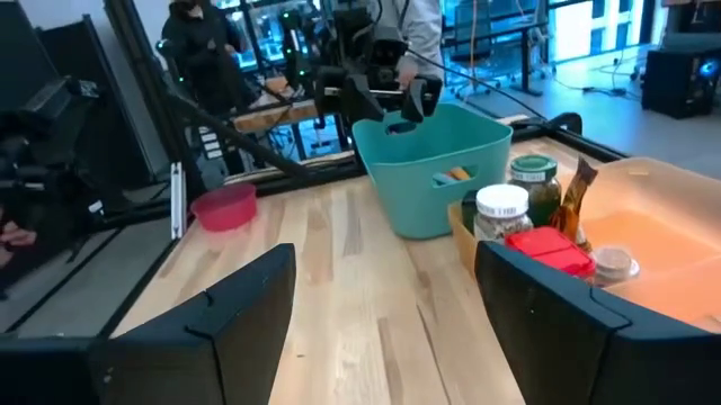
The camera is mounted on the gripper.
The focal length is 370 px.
The side offset from the fingertips to the green-lidded jar works out to 17 cm to the right.
The distance separating the red box at pixel (542, 243) from the fingertips is 24 cm.
The along-axis distance from the fingertips to the green-lidded jar works out to 27 cm.
